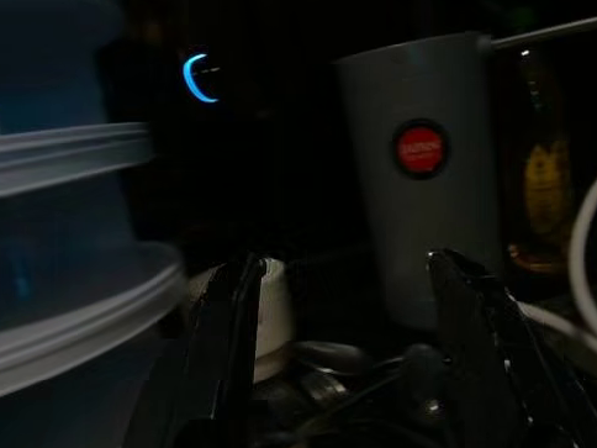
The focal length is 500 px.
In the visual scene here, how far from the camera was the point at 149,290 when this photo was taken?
31.0 centimetres

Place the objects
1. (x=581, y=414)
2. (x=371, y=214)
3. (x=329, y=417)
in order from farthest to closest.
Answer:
(x=371, y=214)
(x=329, y=417)
(x=581, y=414)

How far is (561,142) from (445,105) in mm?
168

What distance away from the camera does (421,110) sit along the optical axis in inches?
14.49

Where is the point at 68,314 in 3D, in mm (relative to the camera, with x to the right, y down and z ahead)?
(-132, 51, 294)

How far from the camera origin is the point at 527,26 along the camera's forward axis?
45.0cm

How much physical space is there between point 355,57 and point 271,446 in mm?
278

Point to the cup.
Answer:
(267, 321)

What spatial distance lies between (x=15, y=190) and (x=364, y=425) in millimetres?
239

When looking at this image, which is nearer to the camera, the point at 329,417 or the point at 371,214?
the point at 329,417

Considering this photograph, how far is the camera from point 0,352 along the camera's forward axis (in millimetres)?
254

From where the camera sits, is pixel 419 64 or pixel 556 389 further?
pixel 419 64

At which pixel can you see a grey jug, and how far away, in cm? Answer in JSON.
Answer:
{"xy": [418, 164], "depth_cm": 37.8}

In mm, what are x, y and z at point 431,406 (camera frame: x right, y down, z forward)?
(81, 110, 307)

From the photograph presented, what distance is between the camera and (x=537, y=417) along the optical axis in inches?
2.60

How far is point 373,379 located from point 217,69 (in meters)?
0.31

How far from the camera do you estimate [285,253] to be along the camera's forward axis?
1.690ft

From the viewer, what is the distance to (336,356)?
39.6 centimetres

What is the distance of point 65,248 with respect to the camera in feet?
1.32
